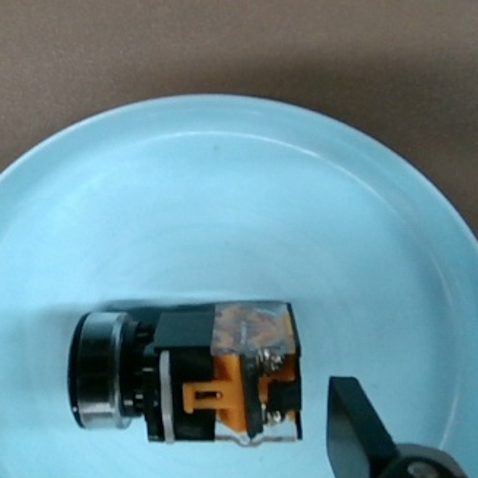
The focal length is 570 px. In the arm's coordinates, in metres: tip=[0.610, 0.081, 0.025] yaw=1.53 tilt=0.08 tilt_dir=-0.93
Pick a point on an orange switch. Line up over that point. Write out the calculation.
Orange switch: at (190, 372)
Where the gripper would land: (160, 407)
Offset right in the image ≈ 0.009 m
Offset up in the image ≈ 0.013 m
Image right, in the arm's axes = (cos(yaw), sin(yaw)) = (cos(1.53), sin(1.53)) = (0.041, 0.999)
Image up, in the arm's axes = (-sin(yaw), cos(yaw)) = (-0.999, 0.041)
Move = offset right × image right + offset up × image up = 0.009 × (0.041, 0.999) + 0.013 × (-0.999, 0.041) = (-0.013, 0.010) m
Target = tip + move = (0.610, 0.081) + (-0.013, 0.010) = (0.597, 0.091) m
Length of the move = √((-0.013)² + 0.010²) = 0.016 m
Lined up before the move (within 0.02 m)? 0.016 < 0.02, so yes
